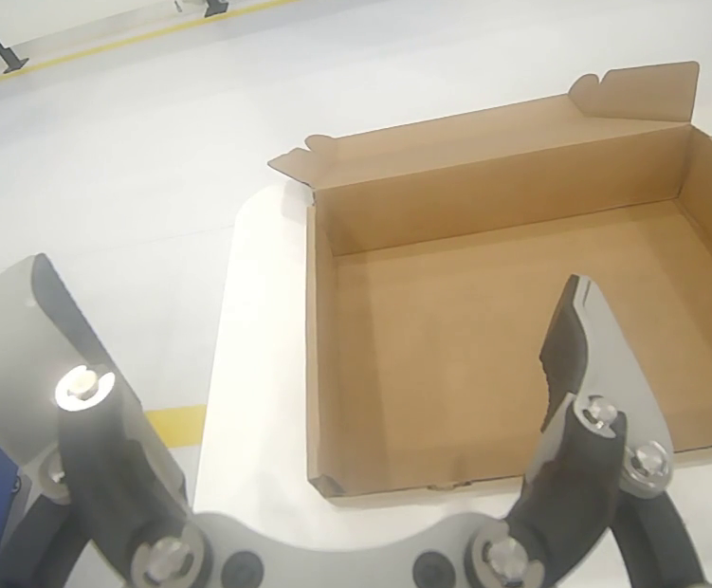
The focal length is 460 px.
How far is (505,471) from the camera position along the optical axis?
0.953 ft

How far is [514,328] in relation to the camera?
1.135ft

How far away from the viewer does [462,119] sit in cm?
57.9

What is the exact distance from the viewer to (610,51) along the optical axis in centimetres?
167.6

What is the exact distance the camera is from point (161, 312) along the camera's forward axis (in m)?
1.391

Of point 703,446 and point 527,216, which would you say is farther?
point 527,216

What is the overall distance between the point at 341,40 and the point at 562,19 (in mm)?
1004

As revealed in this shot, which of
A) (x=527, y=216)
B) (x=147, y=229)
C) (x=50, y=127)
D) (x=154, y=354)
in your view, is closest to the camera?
(x=527, y=216)

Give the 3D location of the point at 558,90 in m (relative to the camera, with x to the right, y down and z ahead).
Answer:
(0.736, -0.735, 1.595)

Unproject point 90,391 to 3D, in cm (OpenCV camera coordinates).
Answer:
(-4.9, 1.8, 8.3)

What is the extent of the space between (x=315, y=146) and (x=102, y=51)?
2.912m

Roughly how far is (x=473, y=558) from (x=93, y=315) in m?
1.620

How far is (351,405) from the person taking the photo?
0.334 meters

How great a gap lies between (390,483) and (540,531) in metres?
0.242

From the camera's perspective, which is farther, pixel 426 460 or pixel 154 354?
pixel 154 354

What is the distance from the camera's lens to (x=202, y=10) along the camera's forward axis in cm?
272.4

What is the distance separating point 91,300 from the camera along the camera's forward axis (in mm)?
1472

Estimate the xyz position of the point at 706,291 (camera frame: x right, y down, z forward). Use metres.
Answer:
(0.258, -0.001, 0.332)

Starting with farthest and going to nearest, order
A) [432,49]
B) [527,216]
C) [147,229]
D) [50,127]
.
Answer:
[50,127]
[432,49]
[147,229]
[527,216]

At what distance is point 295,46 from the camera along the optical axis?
218.7 centimetres

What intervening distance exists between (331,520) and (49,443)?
0.792 ft

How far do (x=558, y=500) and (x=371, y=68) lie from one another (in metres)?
2.122

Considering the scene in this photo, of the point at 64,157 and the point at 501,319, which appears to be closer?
the point at 501,319
